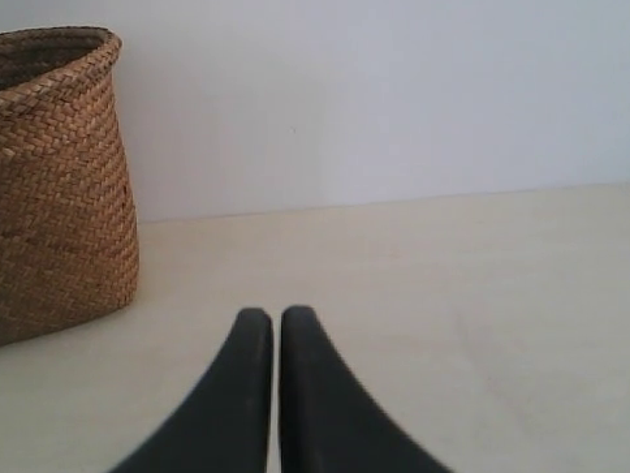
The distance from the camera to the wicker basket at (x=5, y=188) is forty-nine centimetres.
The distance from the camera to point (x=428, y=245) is sixty-eight centimetres.
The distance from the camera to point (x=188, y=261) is sixty-nine centimetres.
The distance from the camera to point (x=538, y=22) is sixty-five centimetres.
